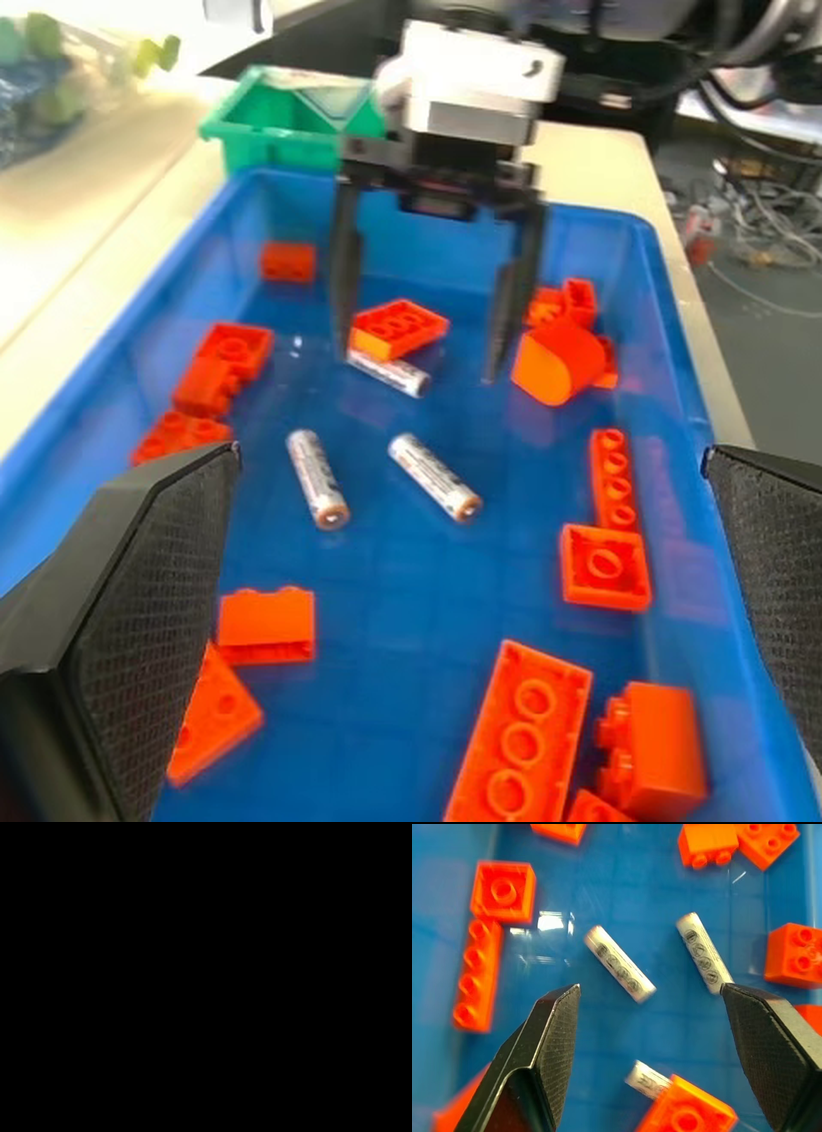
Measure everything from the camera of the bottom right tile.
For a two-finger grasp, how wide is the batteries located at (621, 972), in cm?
1.4 cm
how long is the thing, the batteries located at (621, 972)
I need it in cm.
5.1 cm
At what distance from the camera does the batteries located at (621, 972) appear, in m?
0.144 m
